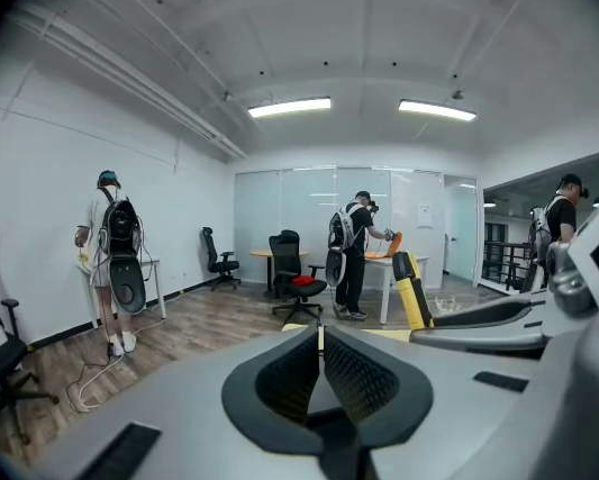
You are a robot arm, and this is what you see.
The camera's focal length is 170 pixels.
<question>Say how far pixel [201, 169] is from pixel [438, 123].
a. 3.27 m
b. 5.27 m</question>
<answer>b. 5.27 m</answer>
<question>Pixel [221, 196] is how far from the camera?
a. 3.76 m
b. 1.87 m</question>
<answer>a. 3.76 m</answer>
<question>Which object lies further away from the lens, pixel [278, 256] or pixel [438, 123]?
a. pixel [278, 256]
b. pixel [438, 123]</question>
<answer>b. pixel [438, 123]</answer>
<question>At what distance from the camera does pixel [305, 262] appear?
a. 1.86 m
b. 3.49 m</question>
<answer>b. 3.49 m</answer>
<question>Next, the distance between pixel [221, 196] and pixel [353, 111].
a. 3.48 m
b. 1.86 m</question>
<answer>a. 3.48 m</answer>
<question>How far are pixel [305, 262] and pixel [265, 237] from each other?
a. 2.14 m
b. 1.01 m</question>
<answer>b. 1.01 m</answer>
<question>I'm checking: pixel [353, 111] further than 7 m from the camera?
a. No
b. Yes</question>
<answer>a. No</answer>
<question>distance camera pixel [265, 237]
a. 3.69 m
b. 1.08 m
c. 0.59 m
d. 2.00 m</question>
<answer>a. 3.69 m</answer>
